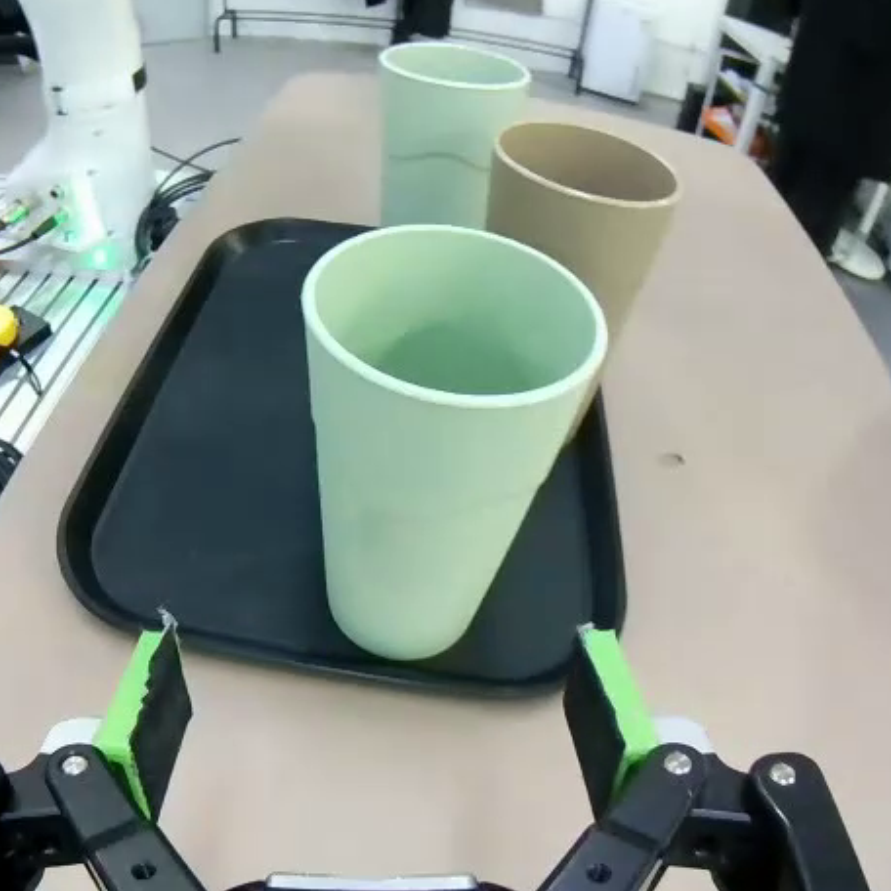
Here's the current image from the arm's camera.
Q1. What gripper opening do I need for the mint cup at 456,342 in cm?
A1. 7.6cm

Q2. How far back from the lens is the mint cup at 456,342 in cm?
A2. 25.0cm

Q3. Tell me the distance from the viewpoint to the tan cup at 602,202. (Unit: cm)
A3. 24.9cm

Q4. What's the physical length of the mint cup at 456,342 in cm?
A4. 13.6cm

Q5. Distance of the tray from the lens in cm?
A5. 32.6cm

